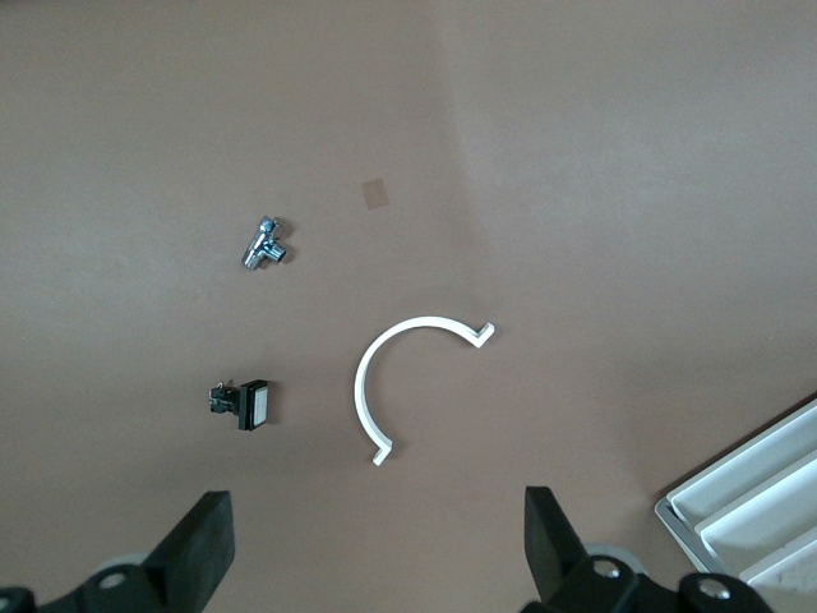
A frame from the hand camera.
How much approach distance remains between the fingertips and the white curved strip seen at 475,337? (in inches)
around 14.2 inches

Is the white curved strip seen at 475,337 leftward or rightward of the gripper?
right

